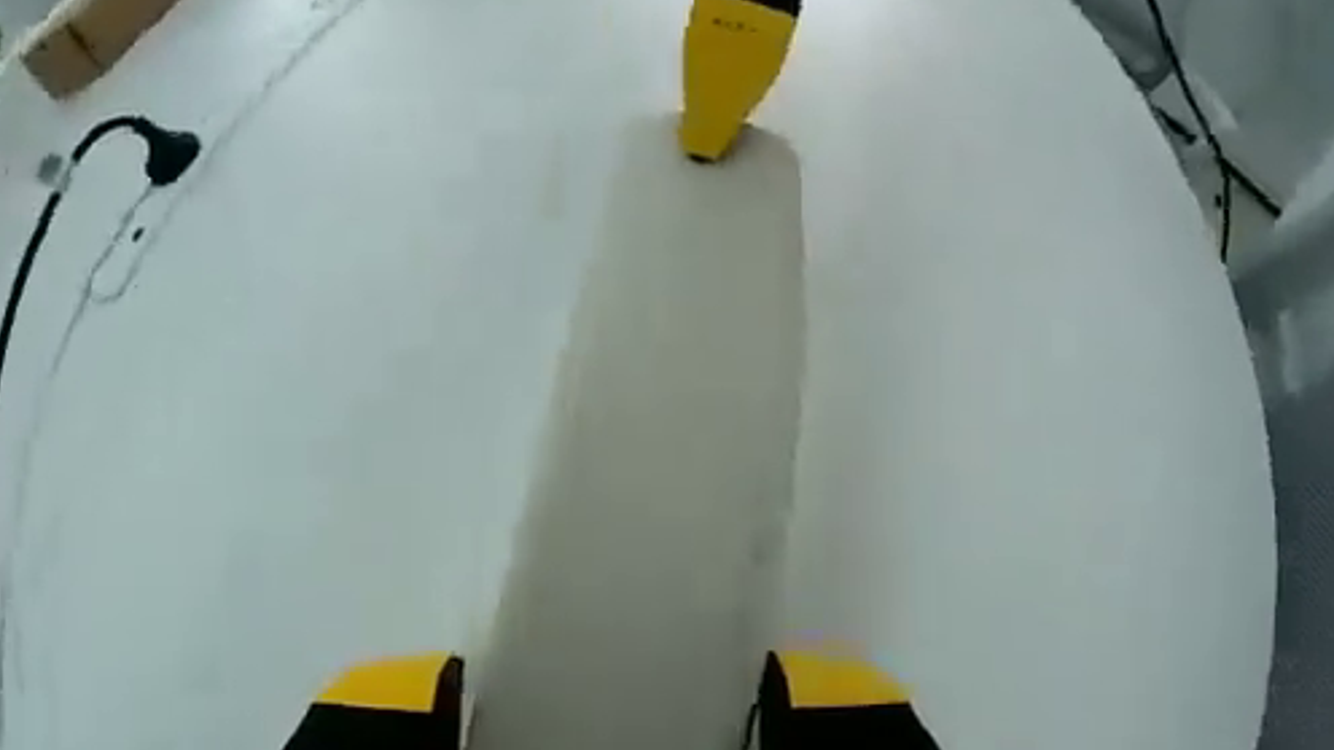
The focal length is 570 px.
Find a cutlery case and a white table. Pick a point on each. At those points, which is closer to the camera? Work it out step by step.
Cutlery case: pixel (652, 557), depth: about 10.6 cm
White table: pixel (275, 444), depth: about 15.8 cm
Comparison: 10.6 < 15.8
Answer: cutlery case
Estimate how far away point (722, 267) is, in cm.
13.7
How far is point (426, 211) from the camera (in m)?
0.196
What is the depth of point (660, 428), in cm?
11.8
